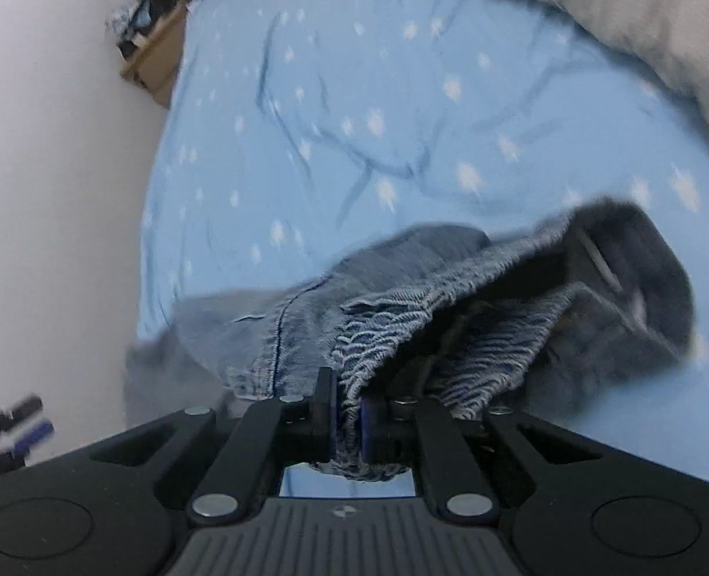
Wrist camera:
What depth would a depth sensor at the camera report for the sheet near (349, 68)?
24.7 inches.
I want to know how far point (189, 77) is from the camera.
39.3 inches.
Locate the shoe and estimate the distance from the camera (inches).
I can't tell, because I don't see any shoe.
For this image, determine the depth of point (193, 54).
41.0 inches.
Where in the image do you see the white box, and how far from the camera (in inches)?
I can't tell, because I don't see any white box.
